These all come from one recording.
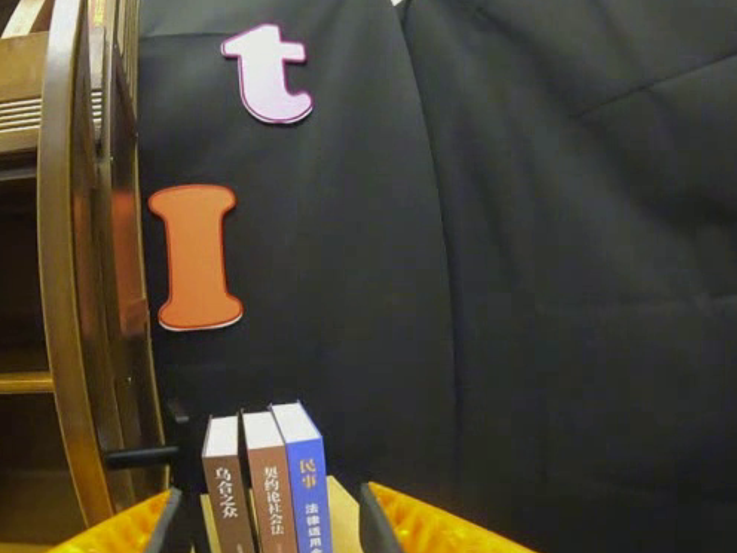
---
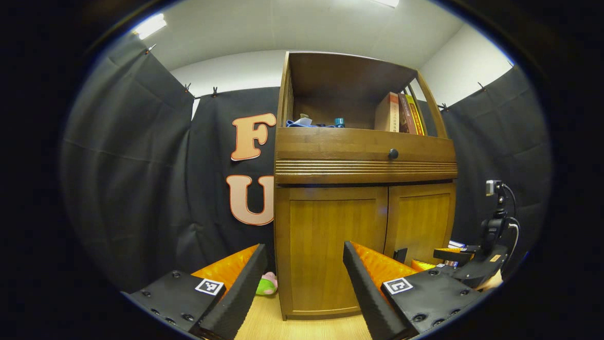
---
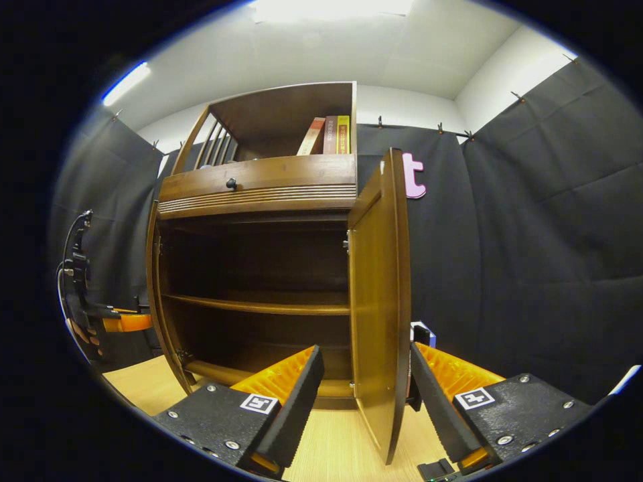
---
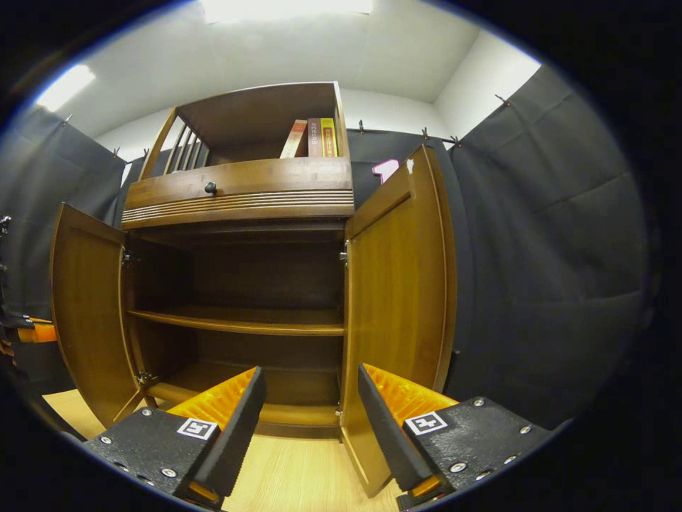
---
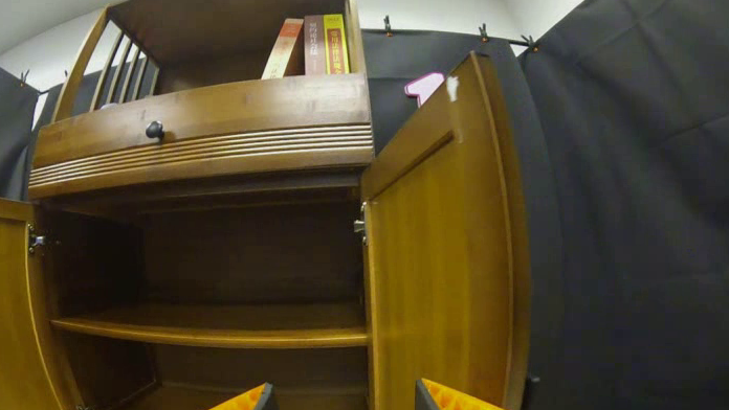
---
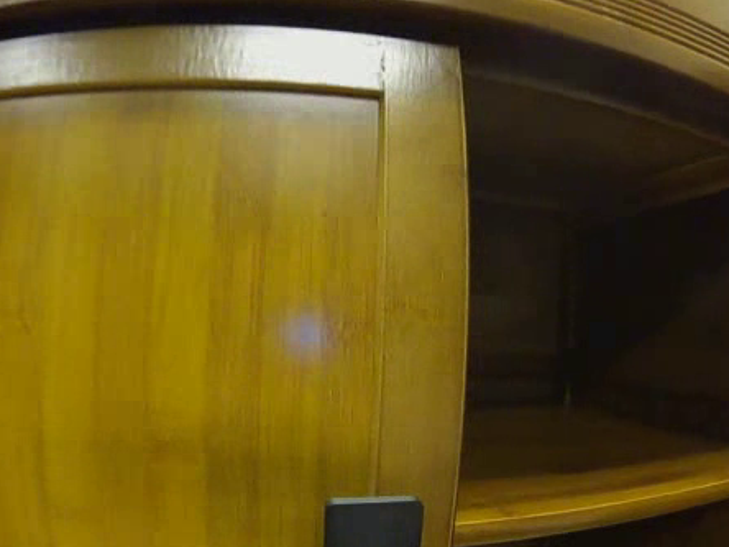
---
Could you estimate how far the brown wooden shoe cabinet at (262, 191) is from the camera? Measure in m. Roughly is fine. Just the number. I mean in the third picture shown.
0.46
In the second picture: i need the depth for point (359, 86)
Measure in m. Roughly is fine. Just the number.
0.75
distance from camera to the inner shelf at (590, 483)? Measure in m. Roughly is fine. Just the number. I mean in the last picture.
0.24
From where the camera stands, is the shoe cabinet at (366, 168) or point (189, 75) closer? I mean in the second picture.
shoe cabinet at (366, 168)
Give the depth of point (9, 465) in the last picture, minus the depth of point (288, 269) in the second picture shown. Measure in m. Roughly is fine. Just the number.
-0.21
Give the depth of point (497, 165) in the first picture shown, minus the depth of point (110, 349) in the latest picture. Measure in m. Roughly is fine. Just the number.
0.76
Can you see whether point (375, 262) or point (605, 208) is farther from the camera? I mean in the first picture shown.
point (375, 262)
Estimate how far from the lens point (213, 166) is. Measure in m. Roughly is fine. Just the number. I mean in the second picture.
0.96
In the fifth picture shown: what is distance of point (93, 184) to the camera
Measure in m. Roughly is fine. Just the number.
0.36
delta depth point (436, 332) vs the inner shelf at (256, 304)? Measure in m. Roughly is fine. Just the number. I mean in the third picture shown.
0.35
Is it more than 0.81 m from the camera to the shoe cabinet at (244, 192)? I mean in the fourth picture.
no
